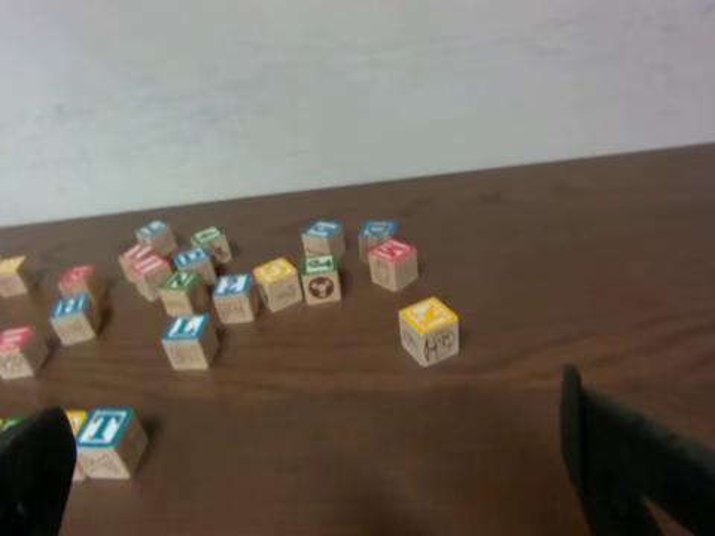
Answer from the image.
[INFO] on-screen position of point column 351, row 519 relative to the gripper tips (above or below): below
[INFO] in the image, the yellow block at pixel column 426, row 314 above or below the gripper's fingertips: above
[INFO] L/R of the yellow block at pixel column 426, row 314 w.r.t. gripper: right
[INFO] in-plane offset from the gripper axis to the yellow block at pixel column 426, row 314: 8.2 cm to the right / 9.7 cm down
